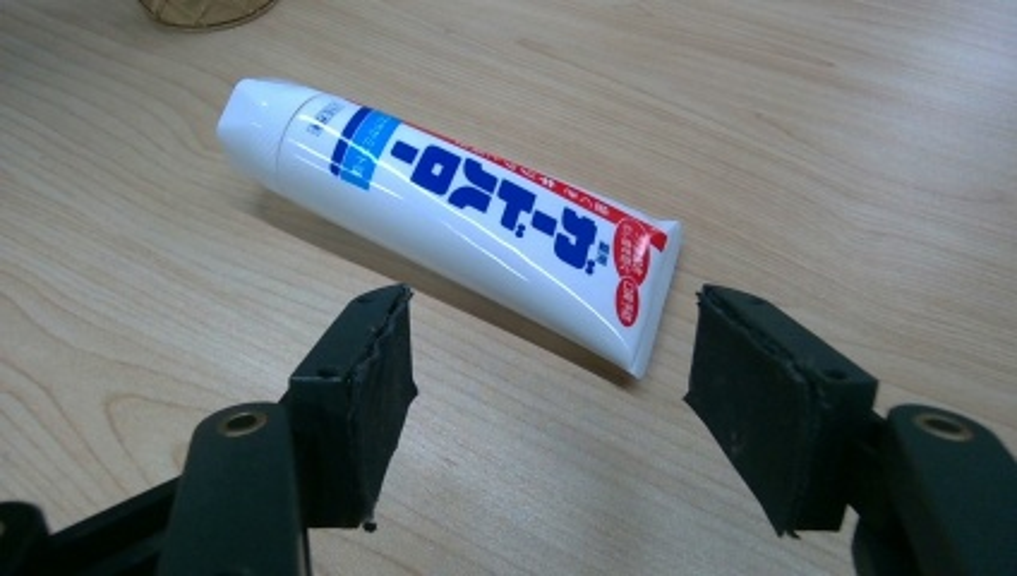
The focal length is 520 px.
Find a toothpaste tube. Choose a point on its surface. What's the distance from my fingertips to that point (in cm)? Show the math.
Where the fingertips would meet: pixel (548, 318), depth ≈ 11.2 cm
Toothpaste tube: pixel (459, 210), depth ≈ 15.6 cm
Ahead = object depth − fingertip depth = 15.6 − 11.2 = 4.4 cm
Right of the fingertips ≈ -2.3 cm
Down from the fingertips ≈ -3.0 cm
Total distance = √(ahead² + right² + down²) = √(4.4² + (-2.3)² + (-3.0)²) = 5.8 cm
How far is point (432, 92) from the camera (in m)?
0.233
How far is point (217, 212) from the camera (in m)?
0.191
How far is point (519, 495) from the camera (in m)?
0.137
